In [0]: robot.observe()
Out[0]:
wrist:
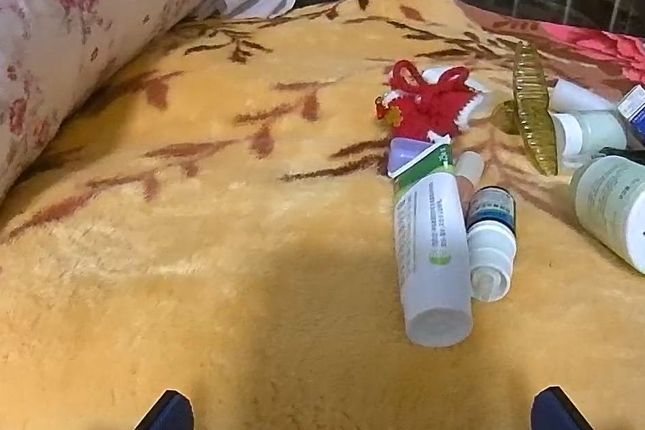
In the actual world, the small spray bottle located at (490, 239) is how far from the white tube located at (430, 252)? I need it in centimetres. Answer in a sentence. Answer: The actual distance between the small spray bottle located at (490, 239) and the white tube located at (430, 252) is close to 3.2 centimeters.
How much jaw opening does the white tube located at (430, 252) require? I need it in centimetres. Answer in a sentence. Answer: The white tube located at (430, 252) is roughly 2.7 centimeters across.
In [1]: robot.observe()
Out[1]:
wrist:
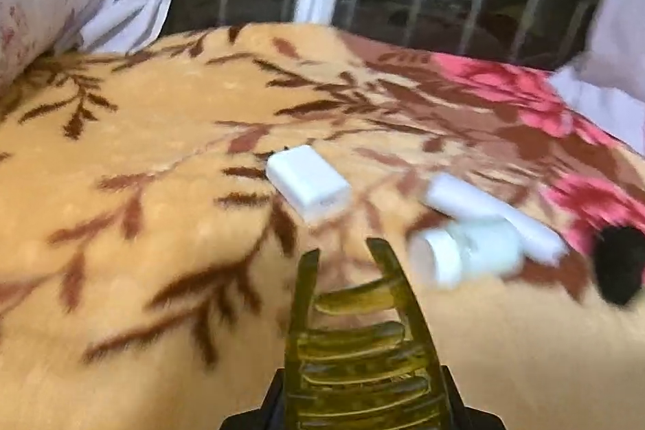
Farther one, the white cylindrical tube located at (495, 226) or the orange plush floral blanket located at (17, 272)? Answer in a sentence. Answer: Out of the white cylindrical tube located at (495, 226) and the orange plush floral blanket located at (17, 272), the one further from the camera is the white cylindrical tube.
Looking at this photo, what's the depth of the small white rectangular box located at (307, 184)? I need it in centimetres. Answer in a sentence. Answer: The small white rectangular box located at (307, 184) appears at a camera distance of 27.6 centimeters.
